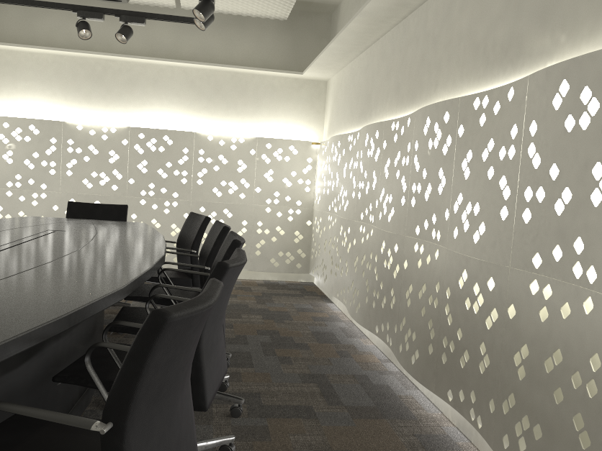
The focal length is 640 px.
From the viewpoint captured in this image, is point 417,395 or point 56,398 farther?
point 417,395

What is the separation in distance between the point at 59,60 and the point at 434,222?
4.35 metres

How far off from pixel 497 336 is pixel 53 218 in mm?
3053

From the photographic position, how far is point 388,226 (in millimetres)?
3609

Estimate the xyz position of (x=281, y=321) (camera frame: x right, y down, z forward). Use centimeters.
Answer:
(-14, 69, 457)

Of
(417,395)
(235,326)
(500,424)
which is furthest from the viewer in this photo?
(235,326)

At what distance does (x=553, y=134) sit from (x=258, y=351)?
7.49 feet

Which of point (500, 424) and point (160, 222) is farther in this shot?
point (160, 222)

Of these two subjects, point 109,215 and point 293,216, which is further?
point 293,216

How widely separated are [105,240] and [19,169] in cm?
331

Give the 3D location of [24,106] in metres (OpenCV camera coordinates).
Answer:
(-2.56, -1.11, 5.99)

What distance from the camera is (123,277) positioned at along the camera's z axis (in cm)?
205

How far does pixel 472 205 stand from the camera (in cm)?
251

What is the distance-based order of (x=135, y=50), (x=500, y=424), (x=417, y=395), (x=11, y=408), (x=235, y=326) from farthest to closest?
(x=135, y=50) > (x=235, y=326) > (x=417, y=395) > (x=500, y=424) > (x=11, y=408)

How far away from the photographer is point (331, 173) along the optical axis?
549cm

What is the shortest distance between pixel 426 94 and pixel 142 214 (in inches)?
138

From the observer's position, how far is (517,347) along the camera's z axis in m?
2.10

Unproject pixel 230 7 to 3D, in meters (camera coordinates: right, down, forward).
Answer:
(-0.62, -1.92, 5.68)

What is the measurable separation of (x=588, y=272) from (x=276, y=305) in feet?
11.5

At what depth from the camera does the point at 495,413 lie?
2222 millimetres

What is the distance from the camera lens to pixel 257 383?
10.3 feet

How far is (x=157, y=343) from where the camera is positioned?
1.13m

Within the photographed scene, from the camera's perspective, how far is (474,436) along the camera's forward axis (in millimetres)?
2530
